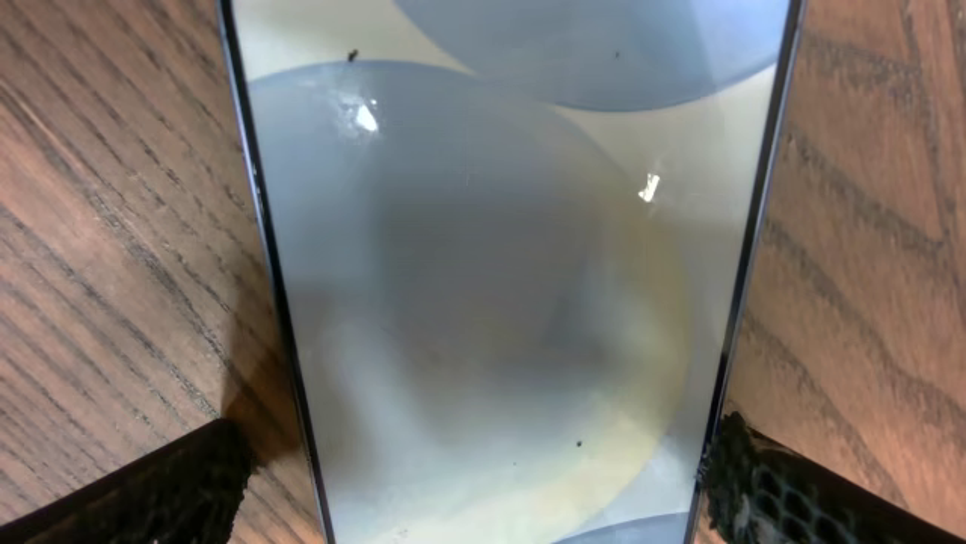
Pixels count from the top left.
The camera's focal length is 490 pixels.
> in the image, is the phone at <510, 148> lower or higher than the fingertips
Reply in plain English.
The phone at <510, 148> is higher in the image.
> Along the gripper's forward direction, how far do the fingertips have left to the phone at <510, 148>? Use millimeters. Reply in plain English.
The approach-axis offset between the TCP and the phone at <510, 148> is 7 mm.
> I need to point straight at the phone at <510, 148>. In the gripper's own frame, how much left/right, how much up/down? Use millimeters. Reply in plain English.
In the tool frame, pointing the fingers straight at the phone at <510, 148> calls for a shift of 5 mm right and 56 mm up.
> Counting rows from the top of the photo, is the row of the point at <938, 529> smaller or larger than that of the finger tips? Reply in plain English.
The row number is larger for the point at <938, 529>.
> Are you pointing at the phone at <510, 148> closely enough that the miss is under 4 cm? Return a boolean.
False
